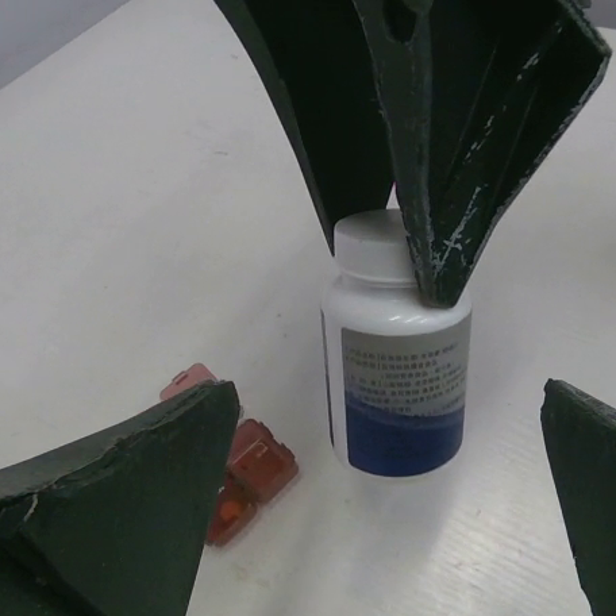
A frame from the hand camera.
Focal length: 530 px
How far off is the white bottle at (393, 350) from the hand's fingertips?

The gap from the gripper tips to the white bottle at (393, 350) is around 1.6 cm.

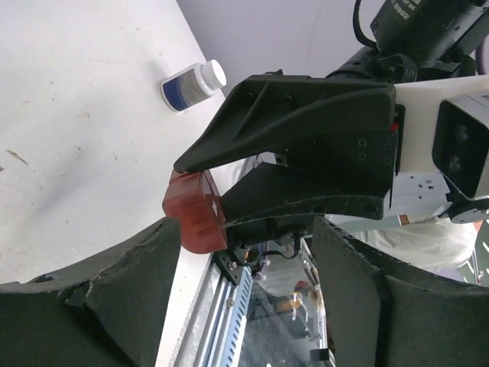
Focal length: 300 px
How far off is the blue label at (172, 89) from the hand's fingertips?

The gap from the gripper tips to the blue label at (172, 89) is around 33.5 cm.

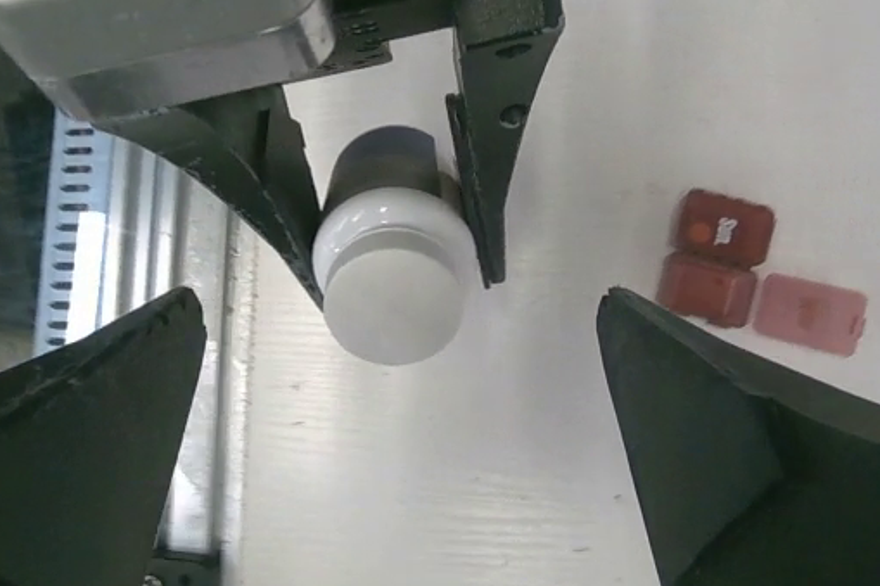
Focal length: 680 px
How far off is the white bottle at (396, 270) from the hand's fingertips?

The gap from the gripper tips to the white bottle at (396, 270) is around 3.1 cm.

